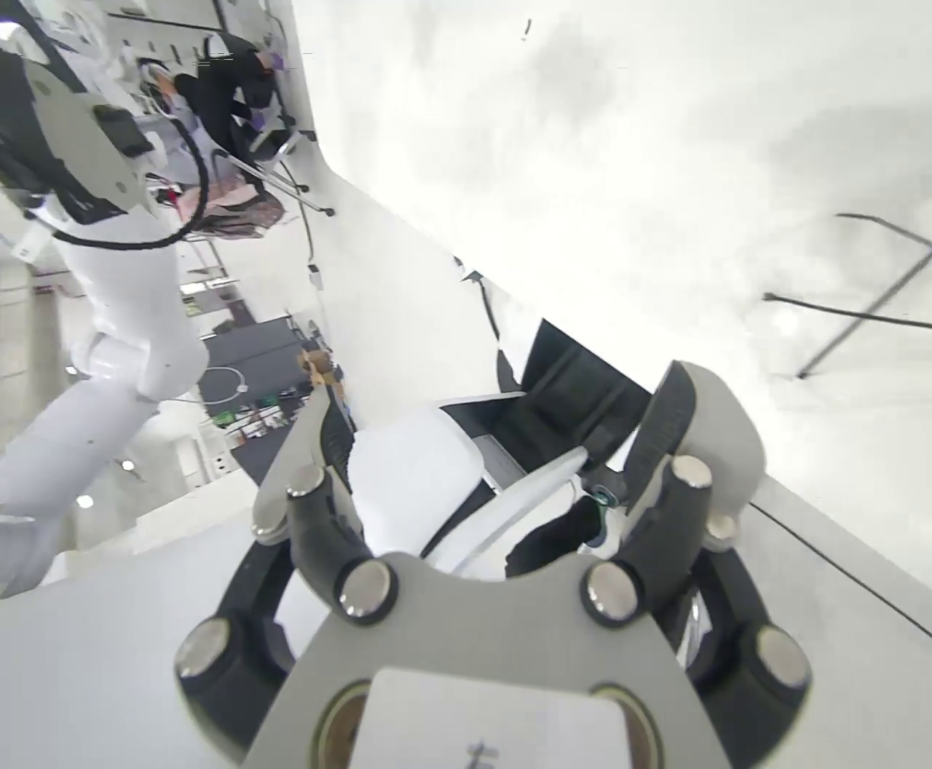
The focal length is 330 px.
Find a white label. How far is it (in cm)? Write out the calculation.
Location: (419, 719)
Endpoints: (362, 718), (623, 718)
Size in the image = 623 − 362 = 261 px
True size ≈ 3.6 cm
Distance from the camera = focal length × true size / size in the image = 330 × 3.6 / 261 = 4.6 cm
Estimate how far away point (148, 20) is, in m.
2.21
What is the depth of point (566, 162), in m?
0.26
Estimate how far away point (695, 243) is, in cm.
21.5
